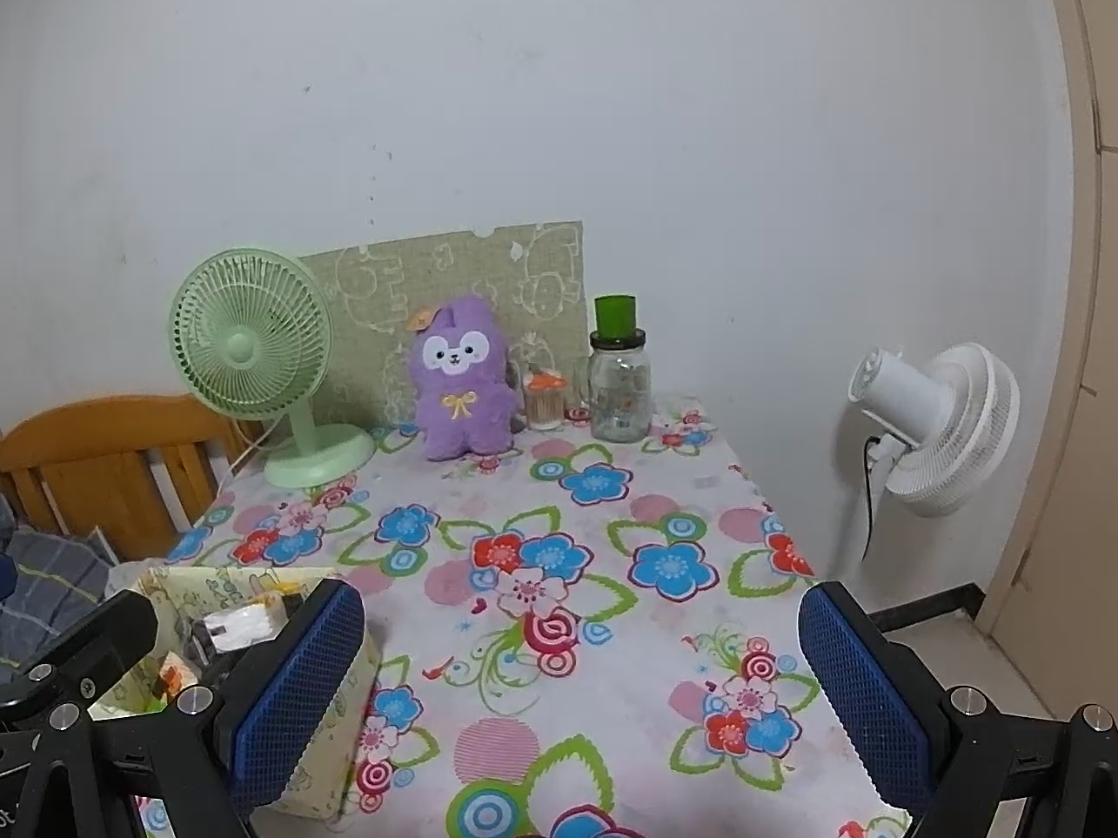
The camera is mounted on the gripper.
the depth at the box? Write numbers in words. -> Thirty-four centimetres
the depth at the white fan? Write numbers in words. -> Sixty-six centimetres
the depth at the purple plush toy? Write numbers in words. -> Sixty-eight centimetres
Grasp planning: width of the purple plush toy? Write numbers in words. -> Twelve centimetres
